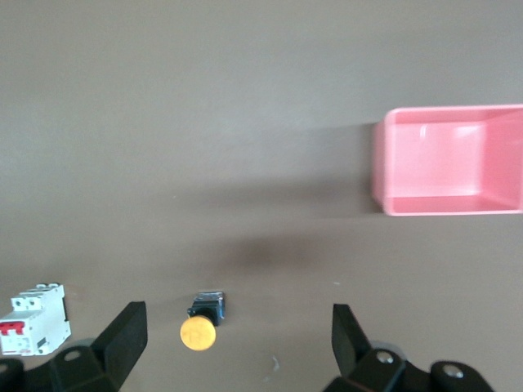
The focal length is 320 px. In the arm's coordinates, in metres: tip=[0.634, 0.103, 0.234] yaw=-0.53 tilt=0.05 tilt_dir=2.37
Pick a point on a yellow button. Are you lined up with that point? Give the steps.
Yellow button: pixel (197, 331)
Spot straight below the gripper: (262, 224)
Error right in the picture ~ -0.067 m
Error up in the picture ~ -0.099 m
Picture right, in the arm's axes = (cos(yaw), sin(yaw)) = (cos(-0.53), sin(-0.53)) = (0.863, -0.506)
Picture up, in the arm's axes = (-sin(yaw), cos(yaw)) = (0.506, 0.863)
Move = error right * picture right + error up * picture up = -0.067 * (0.863, -0.506) + (-0.099) * (0.506, 0.863) = (-0.108, -0.052) m
Target = tip + move = (0.634, 0.103) + (-0.108, -0.052) = (0.526, 0.051) m
Distance to move = sqrt((-0.108)**2 + (-0.052)**2) = 0.120 m
Lined up (within 0.02 m)? 0.120 >= 0.02, so no
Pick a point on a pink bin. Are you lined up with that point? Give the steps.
Pink bin: pixel (447, 161)
Spot straight below the gripper: (262, 224)
Error right in the picture ~ 0.229 m
Error up in the picture ~ 0.078 m
Picture right, in the arm's axes = (cos(yaw), sin(yaw)) = (cos(-0.53), sin(-0.53)) = (0.863, -0.506)
Picture up, in the arm's axes = (-sin(yaw), cos(yaw)) = (0.506, 0.863)
Move = error right * picture right + error up * picture up = 0.229 * (0.863, -0.506) + 0.078 * (0.506, 0.863) = (0.237, -0.049) m
Target = tip + move = (0.634, 0.103) + (0.237, -0.049) = (0.871, 0.054) m
Distance to move = sqrt(0.237**2 + (-0.049)**2) = 0.242 m
Lined up (within 0.02 m)? 0.242 >= 0.02, so no
